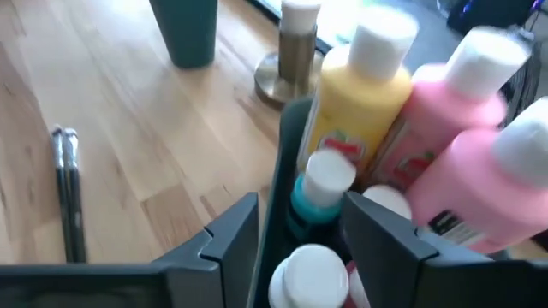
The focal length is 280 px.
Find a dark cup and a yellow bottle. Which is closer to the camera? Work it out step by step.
Dark cup: at (185, 16), depth ≈ 28.4 cm
Yellow bottle: at (364, 86), depth ≈ 13.7 cm
Depths: 13.7 < 28.4
Closer to the camera: yellow bottle
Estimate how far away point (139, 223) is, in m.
0.223
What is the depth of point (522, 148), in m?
0.101
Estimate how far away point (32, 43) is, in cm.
34.0
